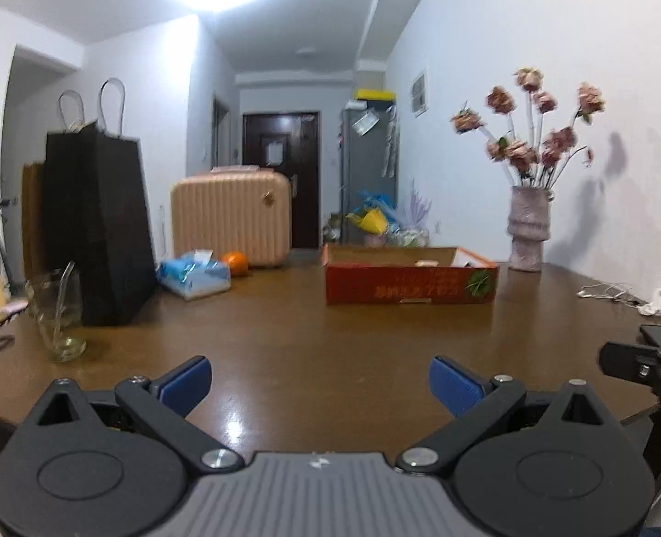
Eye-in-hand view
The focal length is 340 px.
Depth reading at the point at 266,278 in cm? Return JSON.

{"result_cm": 76}

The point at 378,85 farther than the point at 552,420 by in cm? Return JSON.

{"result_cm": 352}

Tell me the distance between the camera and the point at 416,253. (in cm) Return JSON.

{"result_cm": 79}

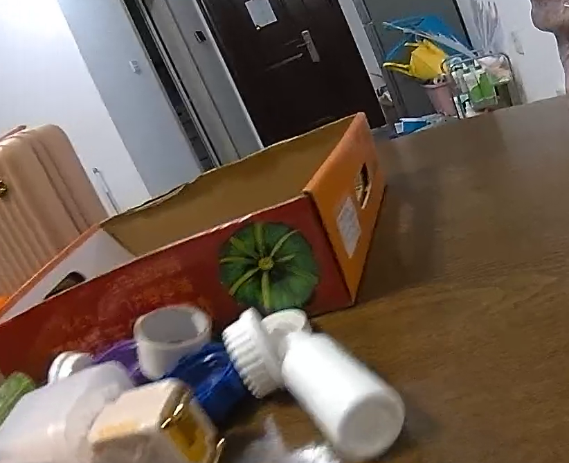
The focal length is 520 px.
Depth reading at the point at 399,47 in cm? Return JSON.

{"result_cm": 271}

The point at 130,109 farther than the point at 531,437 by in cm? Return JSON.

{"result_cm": 289}

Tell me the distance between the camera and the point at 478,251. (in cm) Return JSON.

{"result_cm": 28}

